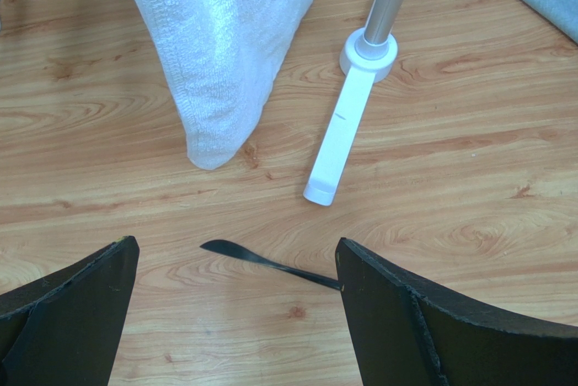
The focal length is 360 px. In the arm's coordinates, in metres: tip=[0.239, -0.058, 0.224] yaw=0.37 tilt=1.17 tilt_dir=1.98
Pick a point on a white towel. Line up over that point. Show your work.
White towel: pixel (222, 38)
Where the gripper would land: (254, 283)
Error right in the picture ~ -0.013 m
Error up in the picture ~ 0.135 m
Picture right, in the arm's axes = (cos(yaw), sin(yaw)) = (cos(0.37), sin(0.37)) = (0.932, 0.362)
Picture up, in the arm's axes = (-sin(yaw), cos(yaw)) = (-0.362, 0.932)
Move = error right * picture right + error up * picture up = -0.013 * (0.932, 0.362) + 0.135 * (-0.362, 0.932) = (-0.061, 0.121) m
New position = tip + move = (0.239, -0.058) + (-0.061, 0.121) = (0.178, 0.063) m
Distance to move = sqrt((-0.061)**2 + 0.121**2) = 0.136 m
Lined up before the move (within 0.02 m)? 0.136 >= 0.02, so no
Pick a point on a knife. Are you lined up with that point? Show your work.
Knife: pixel (222, 246)
Where the gripper would land: (254, 283)
Error right in the picture ~ -0.033 m
Error up in the picture ~ 0.036 m
Picture right, in the arm's axes = (cos(yaw), sin(yaw)) = (cos(0.37), sin(0.37)) = (0.932, 0.362)
Picture up, in the arm's axes = (-sin(yaw), cos(yaw)) = (-0.362, 0.932)
Move = error right * picture right + error up * picture up = -0.033 * (0.932, 0.362) + 0.036 * (-0.362, 0.932) = (-0.044, 0.022) m
New position = tip + move = (0.239, -0.058) + (-0.044, 0.022) = (0.195, -0.036) m
Distance to move = sqrt((-0.044)**2 + 0.022**2) = 0.049 m
Lined up (within 0.02 m)? 0.049 >= 0.02, so no
